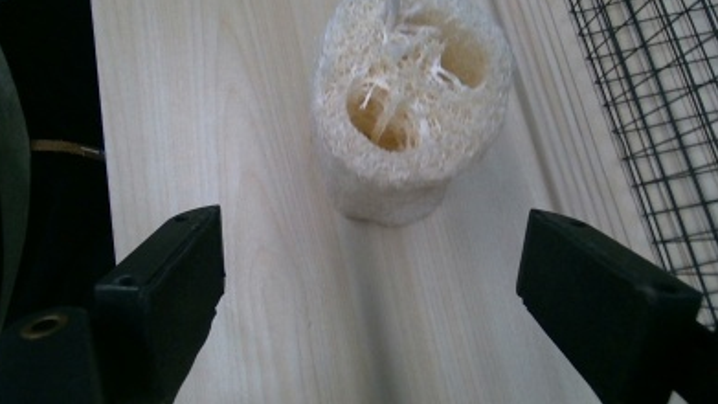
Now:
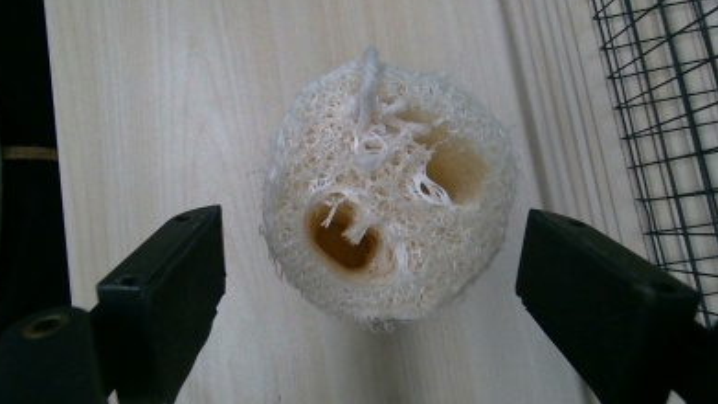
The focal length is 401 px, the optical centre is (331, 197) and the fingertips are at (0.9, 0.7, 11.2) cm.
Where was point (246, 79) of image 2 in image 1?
[271, 50]
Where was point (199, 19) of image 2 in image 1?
[227, 1]
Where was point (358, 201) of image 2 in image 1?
[387, 87]
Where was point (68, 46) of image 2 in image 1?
[112, 28]
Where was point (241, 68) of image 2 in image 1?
[265, 40]
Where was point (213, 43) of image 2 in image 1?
[241, 21]
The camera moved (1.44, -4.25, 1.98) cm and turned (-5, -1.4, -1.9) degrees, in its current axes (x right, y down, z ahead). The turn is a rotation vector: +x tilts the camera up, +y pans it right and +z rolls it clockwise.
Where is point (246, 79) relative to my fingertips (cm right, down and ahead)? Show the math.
Match in image 1: (271, 50)
Lens distortion: small
With the camera's turn undone = (271, 50) rotated by (5, 1.4, 1.9) degrees = (285, 8)
Shift in y = 8 - 79 = -71 px
Pixels from centre = 8 - 197 = -189 px
Depth = (focal length × move down - pixels from centre × move ahead) / shift = (401 × (-4.25) - (-189) × 1.98) / (-71) = (-1704.25 - (-374.22)) / (-71) = -1330.03 / (-71) = 18.7 cm
Right of the camera = (x - centre x) × depth / focal length = (246 - 331) × 18.7 / 401 = -4.0 cm
Down from the camera = (y - centre y) × depth / focal length = (79 - 197) × 18.7 / 401 = -5.5 cm
From the fingertips = (right, down, depth) - fingertips = (-4.0, -5.5, 18.7) - (0.9, 0.7, 11.2) = (-4.9, -6.2, 7.5) cm
Is that point where the fingertips would close? no
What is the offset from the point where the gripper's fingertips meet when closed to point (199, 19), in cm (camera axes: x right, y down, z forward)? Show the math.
Match in image 1: (227, 1)
Lens distortion: small
With the camera's turn undone = (227, 1) rotated by (5, 1.4, 1.9) degrees = (240, -46)
Shift in y = -46 - 19 = -65 px
Pixels from centre = -46 - 197 = -243 px
Depth = (focal length × move down - pixels from centre × move ahead) / shift = (401 × (-4.25) - (-243) × 1.98) / (-65) = (-1704.25 - (-481.14)) / (-65) = -1223.11 / (-65) = 18.8 cm
Right of the camera ≈ -6.3 cm
Down from the camera ≈ -8.5 cm
From the fingertips = (right, down, depth) - fingertips = (-6.3, -8.5, 18.8) - (0.9, 0.7, 11.2) = (-7.2, -9.2, 7.6) cm
Is that point where the fingertips would close? no
